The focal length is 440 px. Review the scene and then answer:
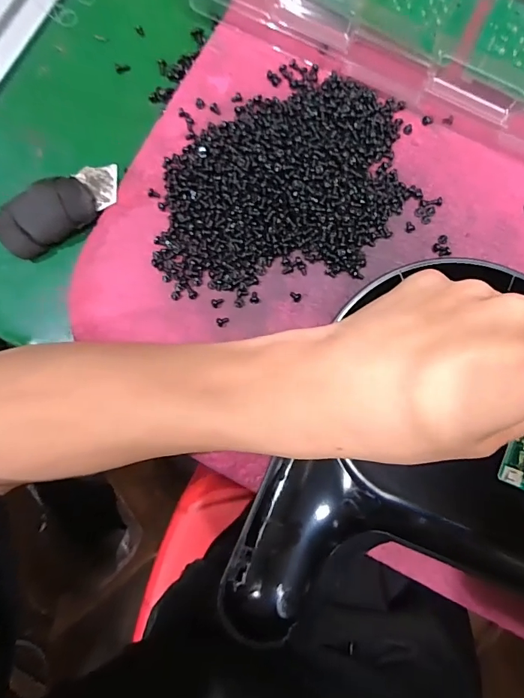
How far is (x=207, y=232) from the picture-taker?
0.822ft

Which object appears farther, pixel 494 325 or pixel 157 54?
pixel 157 54

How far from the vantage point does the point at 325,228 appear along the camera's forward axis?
243mm

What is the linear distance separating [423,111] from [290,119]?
0.270 feet

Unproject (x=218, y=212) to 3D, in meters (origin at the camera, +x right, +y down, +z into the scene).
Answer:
(-0.024, -0.077, 0.248)

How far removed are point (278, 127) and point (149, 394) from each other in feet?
0.538

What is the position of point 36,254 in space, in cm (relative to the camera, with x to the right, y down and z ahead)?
(-12.8, -5.5, 26.4)

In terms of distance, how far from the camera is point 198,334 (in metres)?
0.254

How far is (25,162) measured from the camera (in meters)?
0.274

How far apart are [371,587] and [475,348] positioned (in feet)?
1.003

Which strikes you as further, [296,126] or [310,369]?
[296,126]

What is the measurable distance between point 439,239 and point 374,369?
12.7 centimetres

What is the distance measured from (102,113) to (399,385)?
0.247 metres

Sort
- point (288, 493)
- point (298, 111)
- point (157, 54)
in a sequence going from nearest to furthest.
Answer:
point (288, 493)
point (298, 111)
point (157, 54)

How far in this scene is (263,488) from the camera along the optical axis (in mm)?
203

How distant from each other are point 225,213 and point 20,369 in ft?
0.426

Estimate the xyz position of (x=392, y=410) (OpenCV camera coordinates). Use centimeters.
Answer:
(4.8, 2.2, 15.6)

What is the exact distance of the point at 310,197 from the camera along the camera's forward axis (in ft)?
0.795

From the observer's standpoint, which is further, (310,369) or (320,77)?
(320,77)

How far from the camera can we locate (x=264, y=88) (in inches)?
10.29

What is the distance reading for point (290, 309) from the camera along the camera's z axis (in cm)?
25.1

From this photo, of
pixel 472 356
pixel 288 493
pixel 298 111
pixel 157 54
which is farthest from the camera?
pixel 157 54

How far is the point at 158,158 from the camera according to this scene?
0.854ft
